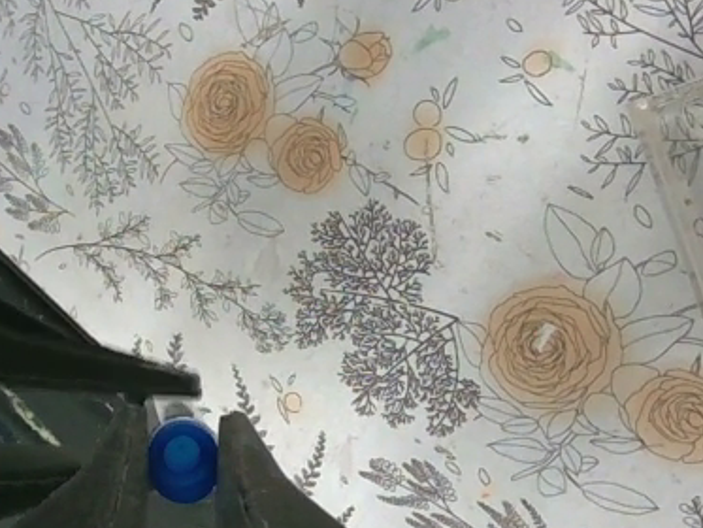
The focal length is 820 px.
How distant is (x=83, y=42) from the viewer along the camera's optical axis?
1.128 ft

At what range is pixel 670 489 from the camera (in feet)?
0.839

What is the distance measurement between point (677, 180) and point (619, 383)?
0.201 feet

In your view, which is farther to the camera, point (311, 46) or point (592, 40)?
point (311, 46)

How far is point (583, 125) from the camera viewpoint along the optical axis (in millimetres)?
269

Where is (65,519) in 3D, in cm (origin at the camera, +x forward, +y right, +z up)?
(8.3, -3.1, -2.8)

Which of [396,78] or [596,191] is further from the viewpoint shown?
[396,78]

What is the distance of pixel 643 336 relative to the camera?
0.260 m

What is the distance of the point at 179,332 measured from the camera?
12.65 inches

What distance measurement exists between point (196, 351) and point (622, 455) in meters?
0.154

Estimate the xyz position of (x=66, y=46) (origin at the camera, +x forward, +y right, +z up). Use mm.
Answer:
(348, -125, 96)

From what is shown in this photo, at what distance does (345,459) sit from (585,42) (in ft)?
0.510

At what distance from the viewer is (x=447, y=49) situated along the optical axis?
28.5cm

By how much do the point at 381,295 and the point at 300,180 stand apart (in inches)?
2.06

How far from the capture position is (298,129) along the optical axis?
0.998ft

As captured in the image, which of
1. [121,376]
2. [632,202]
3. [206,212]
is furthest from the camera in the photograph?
[206,212]

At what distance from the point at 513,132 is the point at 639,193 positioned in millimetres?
42

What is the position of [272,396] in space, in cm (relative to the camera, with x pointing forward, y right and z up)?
(30.5, -3.0, -5.0)

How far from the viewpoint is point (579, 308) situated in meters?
0.267

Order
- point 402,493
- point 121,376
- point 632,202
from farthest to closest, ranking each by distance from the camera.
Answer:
1. point 402,493
2. point 632,202
3. point 121,376

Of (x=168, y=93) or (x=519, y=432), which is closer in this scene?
(x=519, y=432)

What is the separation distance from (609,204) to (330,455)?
4.87 inches

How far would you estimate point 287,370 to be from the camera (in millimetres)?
303
